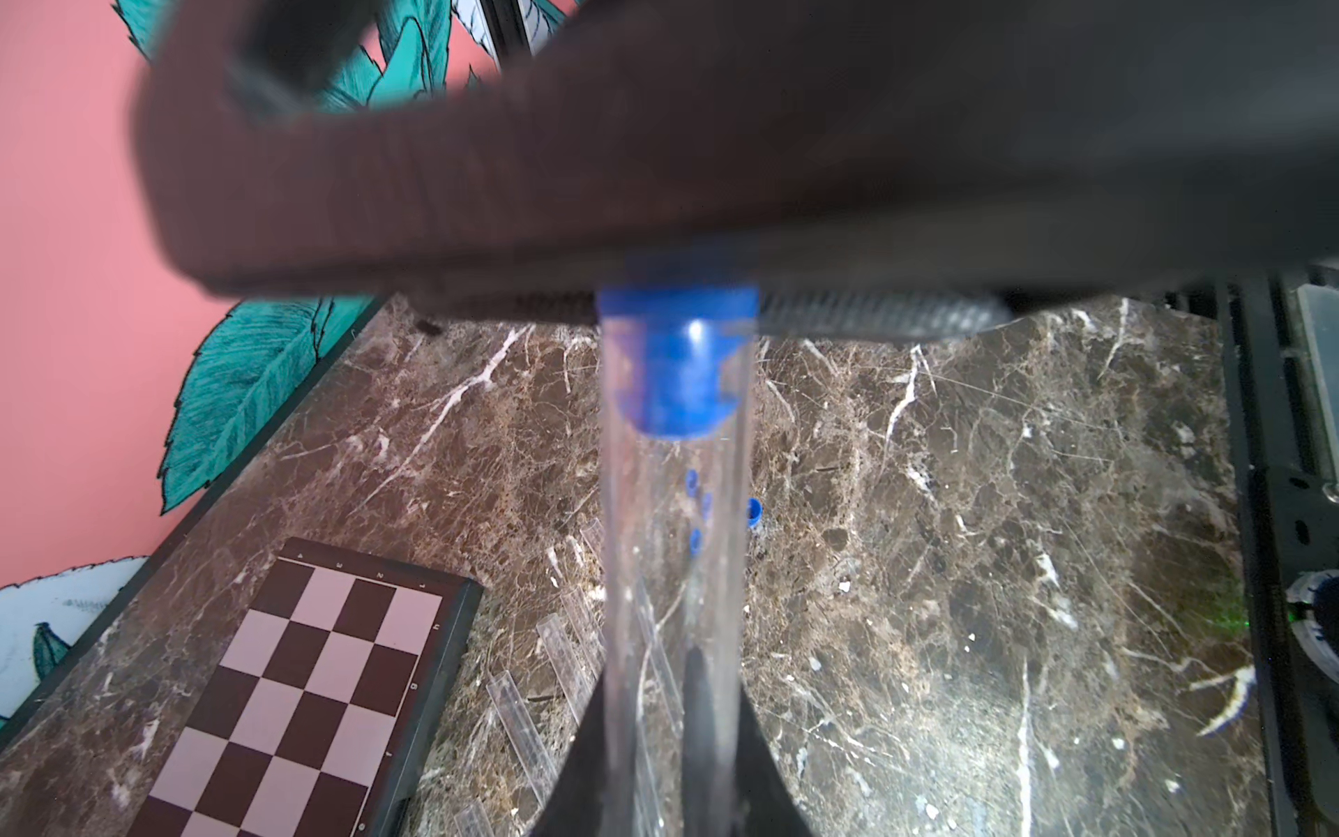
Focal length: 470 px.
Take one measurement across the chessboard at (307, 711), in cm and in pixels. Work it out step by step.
Physical span: about 14.6 cm
Endpoints: (211, 677), (425, 753)
Span in the image = sqrt((425 - 211)^2 + (753 - 677)^2) = 227 px
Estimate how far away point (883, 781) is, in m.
0.27
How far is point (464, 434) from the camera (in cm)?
39.8
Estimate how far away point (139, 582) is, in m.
0.36
